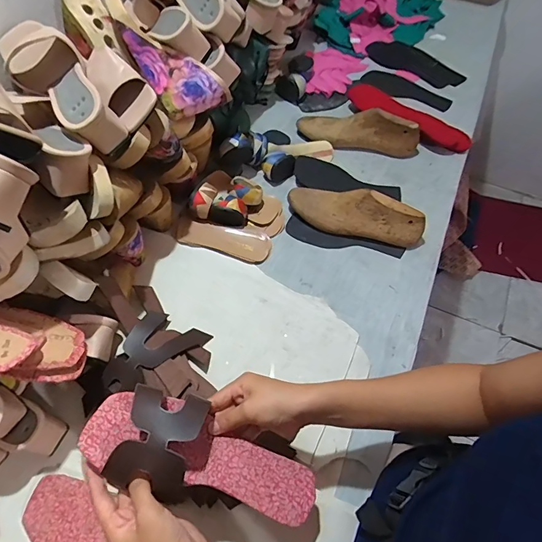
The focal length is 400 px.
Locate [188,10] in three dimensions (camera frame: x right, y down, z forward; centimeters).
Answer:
(-12.6, -39.9, 61.4)

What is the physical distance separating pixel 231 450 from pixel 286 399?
8.3cm

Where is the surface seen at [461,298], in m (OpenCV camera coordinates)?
(0.734, 0.108, 1.546)

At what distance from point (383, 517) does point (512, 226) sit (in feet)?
5.39

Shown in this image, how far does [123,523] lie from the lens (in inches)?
14.08

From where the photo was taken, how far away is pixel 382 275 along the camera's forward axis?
2.234ft

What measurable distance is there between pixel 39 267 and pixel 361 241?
19.57 inches

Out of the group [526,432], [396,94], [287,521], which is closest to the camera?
[526,432]

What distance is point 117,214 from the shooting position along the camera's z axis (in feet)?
1.79

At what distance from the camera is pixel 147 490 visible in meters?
0.36

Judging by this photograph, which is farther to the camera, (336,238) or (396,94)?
(396,94)

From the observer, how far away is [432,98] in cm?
93.5

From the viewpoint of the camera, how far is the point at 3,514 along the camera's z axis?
0.50 meters

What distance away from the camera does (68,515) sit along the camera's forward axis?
489 mm

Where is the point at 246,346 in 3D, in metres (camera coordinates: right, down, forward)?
(-0.037, 0.115, 0.612)

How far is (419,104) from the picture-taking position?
89.5 cm

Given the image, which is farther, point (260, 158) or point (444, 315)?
point (444, 315)

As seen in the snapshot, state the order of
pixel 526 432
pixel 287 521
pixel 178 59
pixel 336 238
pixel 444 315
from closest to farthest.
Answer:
pixel 526 432 < pixel 287 521 < pixel 178 59 < pixel 336 238 < pixel 444 315

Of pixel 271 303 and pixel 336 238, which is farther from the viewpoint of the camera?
pixel 336 238

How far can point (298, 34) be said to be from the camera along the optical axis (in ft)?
3.22

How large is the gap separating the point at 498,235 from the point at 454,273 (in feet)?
0.99

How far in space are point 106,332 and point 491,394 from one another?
0.48m

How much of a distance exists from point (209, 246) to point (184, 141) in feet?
0.60
